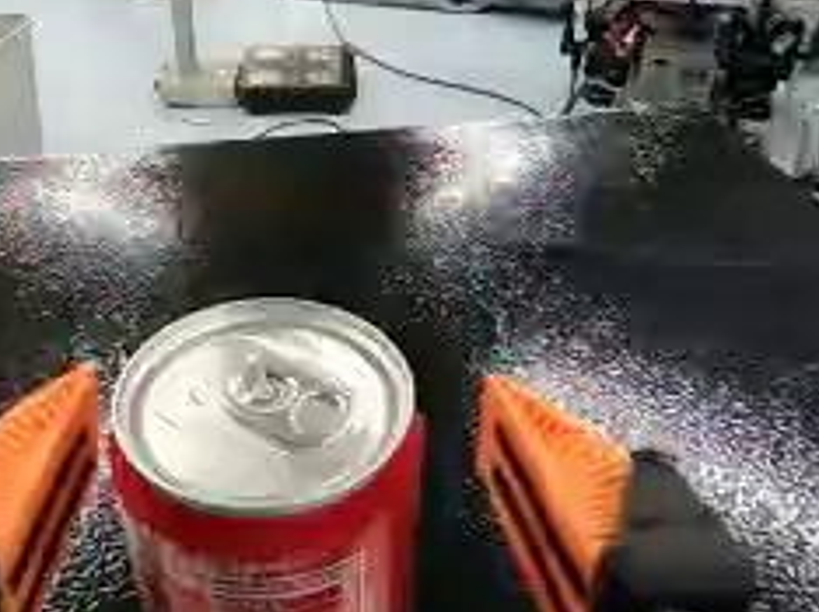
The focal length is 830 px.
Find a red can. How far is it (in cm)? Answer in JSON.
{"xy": [274, 596], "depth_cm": 14.3}
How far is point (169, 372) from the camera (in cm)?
16.2
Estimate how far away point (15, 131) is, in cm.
206.2
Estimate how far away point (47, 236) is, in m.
0.406
